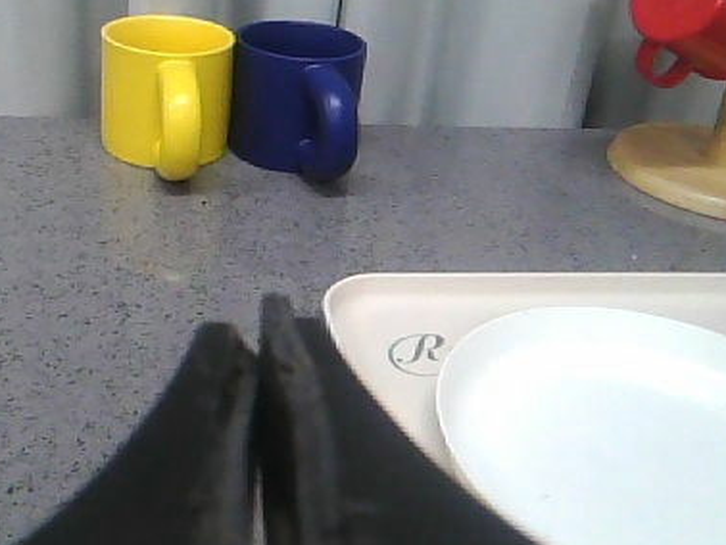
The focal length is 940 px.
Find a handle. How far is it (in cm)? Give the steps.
Position in the image: (327, 154)
Endpoints: (325, 179), (333, 70)
Size in the image = √((333 - 325)² + (179 - 70)²) = 109 px
Actual size ≈ 6.9 cm
Depth = focal length · actual size / size in the image = 940 · 6.9 / 109 = 59.5 cm
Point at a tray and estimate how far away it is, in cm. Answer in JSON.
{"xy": [396, 325], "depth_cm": 46.8}
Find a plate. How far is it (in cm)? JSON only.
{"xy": [678, 461], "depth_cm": 38.9}
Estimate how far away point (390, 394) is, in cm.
41.9
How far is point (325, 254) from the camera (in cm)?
53.2
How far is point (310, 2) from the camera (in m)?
0.673
